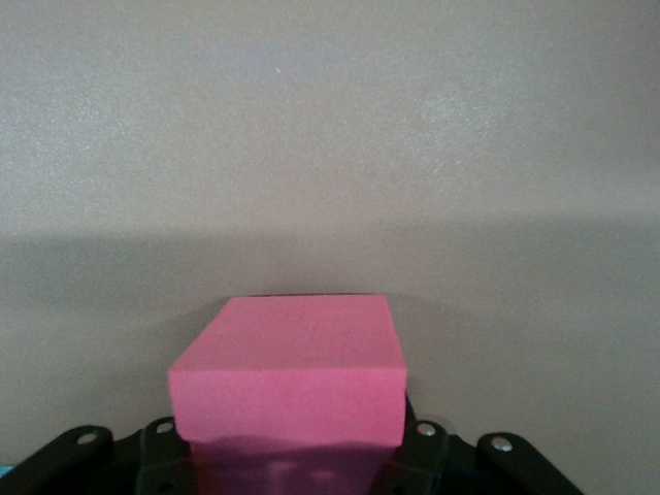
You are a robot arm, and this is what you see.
Before the grasp: does the bright pink block at (299, 373) fit within a 10 centimeters grip aperture? Write 1 for yes and 0 for no.
1

distance camera the bright pink block at (299, 373)
9.7 centimeters

